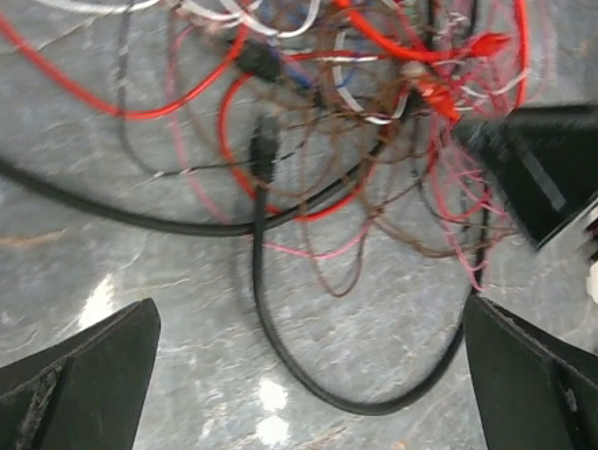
point column 519, row 434 camera range	10.5 cm
point column 597, row 311 depth	54.3 cm
farther from lens, point column 489, row 329 or point column 499, row 162	point column 499, row 162
point column 190, row 404 depth value	25.9 cm
depth at point column 289, row 214	28.7 cm
